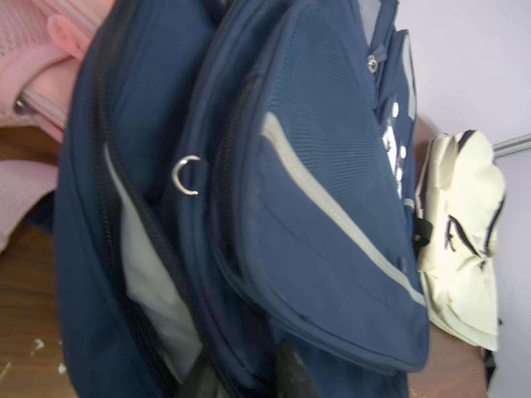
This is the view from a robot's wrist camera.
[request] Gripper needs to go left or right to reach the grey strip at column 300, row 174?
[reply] The answer is right.
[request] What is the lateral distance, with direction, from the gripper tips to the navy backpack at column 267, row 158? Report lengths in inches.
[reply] Roughly 0.4 in to the right.
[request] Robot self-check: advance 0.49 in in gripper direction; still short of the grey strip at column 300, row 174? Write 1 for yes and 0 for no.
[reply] 1
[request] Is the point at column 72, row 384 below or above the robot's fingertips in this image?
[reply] The point at column 72, row 384 appears below the robot's fingertips in the image.
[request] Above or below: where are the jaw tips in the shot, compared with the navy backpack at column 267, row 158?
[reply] In the shot, the jaw tips are below the navy backpack at column 267, row 158.
